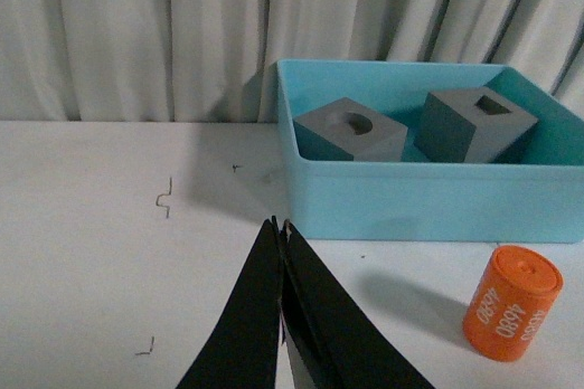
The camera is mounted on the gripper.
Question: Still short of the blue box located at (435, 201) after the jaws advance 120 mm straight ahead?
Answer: Yes

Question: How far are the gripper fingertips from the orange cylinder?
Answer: Around 300 mm

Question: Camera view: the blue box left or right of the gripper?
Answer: Right

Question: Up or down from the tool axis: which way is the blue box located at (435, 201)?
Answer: Down

